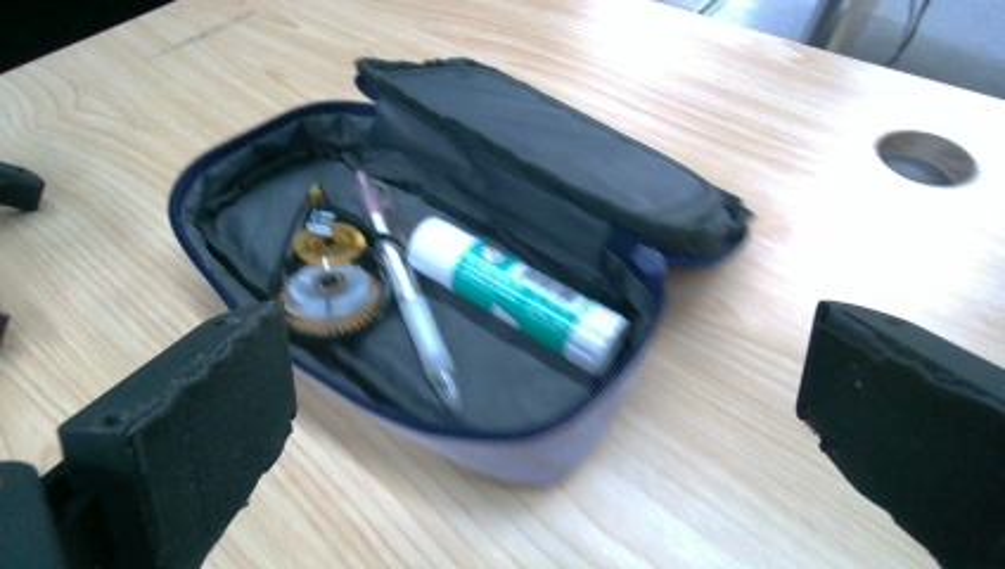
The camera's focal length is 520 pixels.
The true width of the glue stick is 1 inch.
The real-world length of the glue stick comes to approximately 4 inches.
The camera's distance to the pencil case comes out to 9 inches.
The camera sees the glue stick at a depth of 8 inches.
